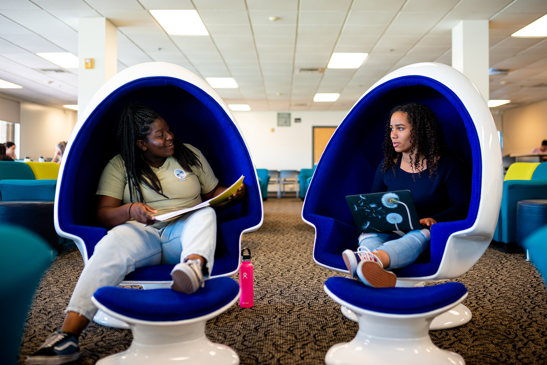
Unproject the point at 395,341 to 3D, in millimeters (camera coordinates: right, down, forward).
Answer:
(420, 545, 1188)

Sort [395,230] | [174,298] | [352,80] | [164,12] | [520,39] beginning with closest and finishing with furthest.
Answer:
[174,298], [395,230], [164,12], [520,39], [352,80]

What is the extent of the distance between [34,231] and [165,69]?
6.14 ft

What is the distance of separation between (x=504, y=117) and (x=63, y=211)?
1282 centimetres

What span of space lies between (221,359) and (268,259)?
1624 millimetres

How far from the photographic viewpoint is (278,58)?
5988mm

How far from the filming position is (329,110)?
10.8 m

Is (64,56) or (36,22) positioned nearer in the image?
(36,22)

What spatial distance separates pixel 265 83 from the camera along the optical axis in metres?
7.68

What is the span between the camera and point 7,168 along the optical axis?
3.37 meters

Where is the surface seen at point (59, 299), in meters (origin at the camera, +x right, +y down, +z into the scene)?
(-1.19, 0.65, 1.92)

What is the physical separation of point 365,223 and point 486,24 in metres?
4.48

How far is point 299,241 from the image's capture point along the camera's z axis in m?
3.57

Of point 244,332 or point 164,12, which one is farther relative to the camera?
point 164,12

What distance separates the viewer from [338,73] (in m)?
6.80

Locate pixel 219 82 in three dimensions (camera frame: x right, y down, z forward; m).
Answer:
(-1.18, -2.21, 7.60)

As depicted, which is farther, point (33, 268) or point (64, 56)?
point (64, 56)

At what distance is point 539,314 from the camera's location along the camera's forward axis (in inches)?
66.7

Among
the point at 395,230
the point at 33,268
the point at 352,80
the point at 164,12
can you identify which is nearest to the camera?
the point at 33,268

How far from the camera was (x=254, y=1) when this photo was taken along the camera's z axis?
13.0 ft

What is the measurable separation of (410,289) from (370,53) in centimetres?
526

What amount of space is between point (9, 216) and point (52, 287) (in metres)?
0.82

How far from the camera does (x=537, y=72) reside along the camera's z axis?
6.91m
